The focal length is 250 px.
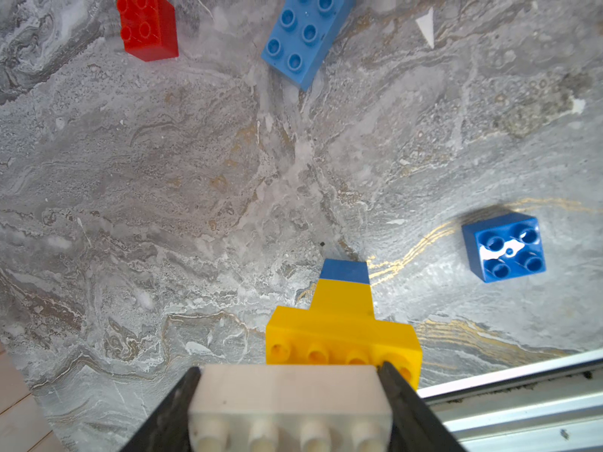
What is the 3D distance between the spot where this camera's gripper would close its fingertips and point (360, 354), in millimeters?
27

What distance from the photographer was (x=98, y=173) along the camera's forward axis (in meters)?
0.23

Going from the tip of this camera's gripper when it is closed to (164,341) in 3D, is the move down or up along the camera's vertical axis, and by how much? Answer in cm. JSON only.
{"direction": "down", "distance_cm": 5.8}

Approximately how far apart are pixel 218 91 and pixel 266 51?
52mm

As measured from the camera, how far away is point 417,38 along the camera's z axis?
16.2 centimetres

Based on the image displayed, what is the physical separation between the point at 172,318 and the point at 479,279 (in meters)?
0.26

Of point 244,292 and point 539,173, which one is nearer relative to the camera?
point 539,173

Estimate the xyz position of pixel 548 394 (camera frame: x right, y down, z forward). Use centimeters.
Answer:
(17.4, 11.1, 18.5)

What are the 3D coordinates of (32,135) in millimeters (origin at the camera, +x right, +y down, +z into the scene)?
(-261, -83, 234)

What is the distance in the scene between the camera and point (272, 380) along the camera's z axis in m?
0.07

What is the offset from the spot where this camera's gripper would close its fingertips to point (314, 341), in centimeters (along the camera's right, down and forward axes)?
(0.9, -1.1, 0.3)

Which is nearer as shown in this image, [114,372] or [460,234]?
[460,234]

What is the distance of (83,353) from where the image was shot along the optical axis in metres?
0.28

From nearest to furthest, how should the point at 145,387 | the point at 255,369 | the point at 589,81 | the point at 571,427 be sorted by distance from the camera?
the point at 255,369 → the point at 589,81 → the point at 571,427 → the point at 145,387

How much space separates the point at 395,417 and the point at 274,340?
1.80 inches

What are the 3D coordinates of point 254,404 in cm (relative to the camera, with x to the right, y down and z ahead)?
(-1.3, 4.6, 6.8)

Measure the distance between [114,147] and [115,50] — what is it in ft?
0.24

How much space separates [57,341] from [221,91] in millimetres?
334

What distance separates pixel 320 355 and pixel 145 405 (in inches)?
11.46

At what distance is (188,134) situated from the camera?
202mm

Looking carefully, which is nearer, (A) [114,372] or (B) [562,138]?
(B) [562,138]

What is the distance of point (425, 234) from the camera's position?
0.596 ft

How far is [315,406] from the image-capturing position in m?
0.07

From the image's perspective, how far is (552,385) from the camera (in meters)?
0.18

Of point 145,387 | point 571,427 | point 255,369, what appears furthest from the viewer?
point 145,387

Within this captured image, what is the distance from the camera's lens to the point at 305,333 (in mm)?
97

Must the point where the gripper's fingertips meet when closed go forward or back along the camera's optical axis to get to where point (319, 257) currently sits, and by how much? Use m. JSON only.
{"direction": "forward", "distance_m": 0.106}
